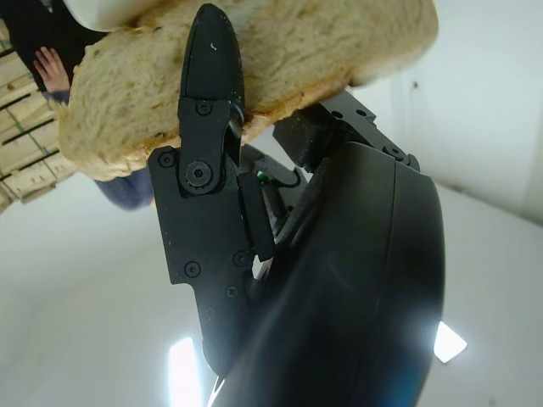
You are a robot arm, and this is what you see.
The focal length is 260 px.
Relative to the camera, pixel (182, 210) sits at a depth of 8 cm.
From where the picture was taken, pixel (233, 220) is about 8 cm away.
